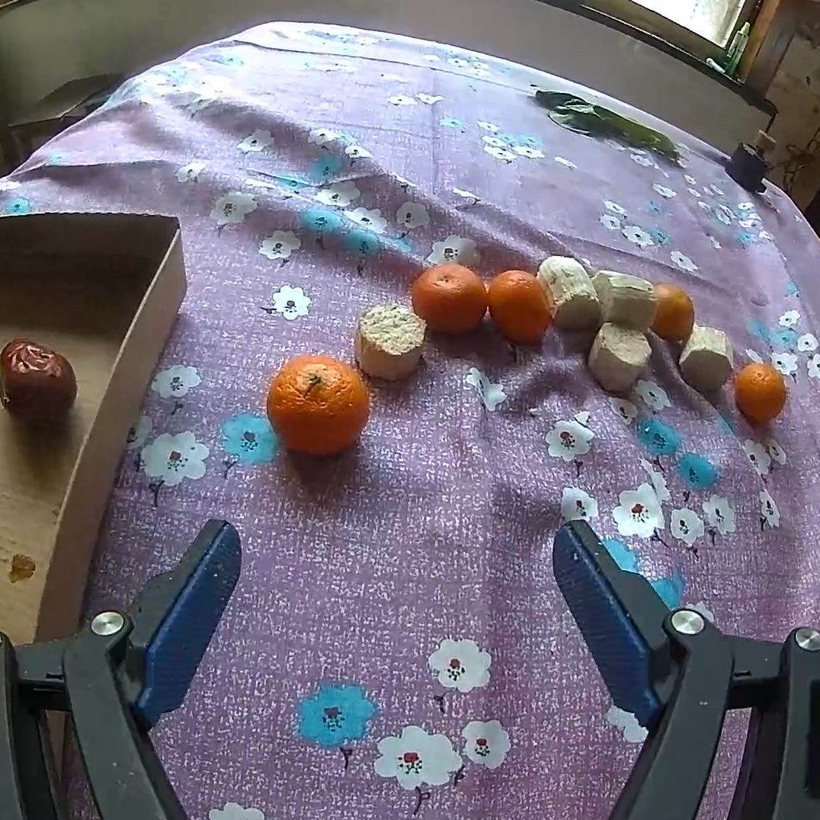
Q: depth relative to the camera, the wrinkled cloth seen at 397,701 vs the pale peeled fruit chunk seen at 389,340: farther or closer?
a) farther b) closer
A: b
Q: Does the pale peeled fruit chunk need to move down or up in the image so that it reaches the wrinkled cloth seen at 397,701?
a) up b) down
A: b
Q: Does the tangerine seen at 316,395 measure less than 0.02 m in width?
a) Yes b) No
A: b
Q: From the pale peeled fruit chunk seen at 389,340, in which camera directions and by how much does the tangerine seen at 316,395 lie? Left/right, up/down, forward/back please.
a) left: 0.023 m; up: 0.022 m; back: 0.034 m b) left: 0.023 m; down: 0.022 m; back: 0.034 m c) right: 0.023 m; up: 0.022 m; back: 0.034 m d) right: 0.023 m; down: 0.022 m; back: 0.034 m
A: b
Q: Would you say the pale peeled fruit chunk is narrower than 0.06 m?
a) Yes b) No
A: a
